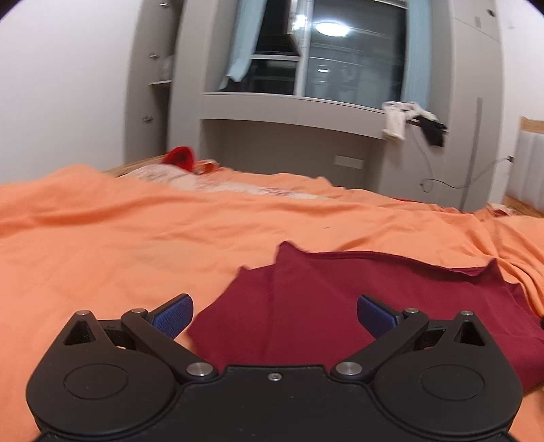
From where the picture was taken, point (141,252) is about 0.33 m away.
The range from the camera to point (113,310) is 0.20 m.
Along the camera's viewing axis, point (335,55) is 2.05 m out.
